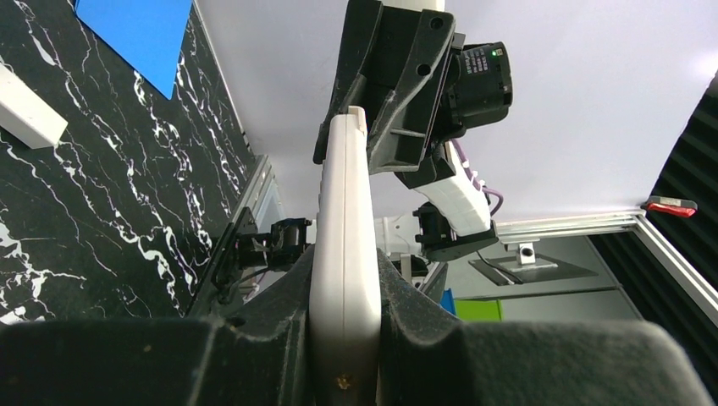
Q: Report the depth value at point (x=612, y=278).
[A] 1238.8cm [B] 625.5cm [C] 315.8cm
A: C
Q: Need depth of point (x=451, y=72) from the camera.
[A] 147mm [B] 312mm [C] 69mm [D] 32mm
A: B
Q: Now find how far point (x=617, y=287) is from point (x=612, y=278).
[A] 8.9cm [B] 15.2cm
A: A
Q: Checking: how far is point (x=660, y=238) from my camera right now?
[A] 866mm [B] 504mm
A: A
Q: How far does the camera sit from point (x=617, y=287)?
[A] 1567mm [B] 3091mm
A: B
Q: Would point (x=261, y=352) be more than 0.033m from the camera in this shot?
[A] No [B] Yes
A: B
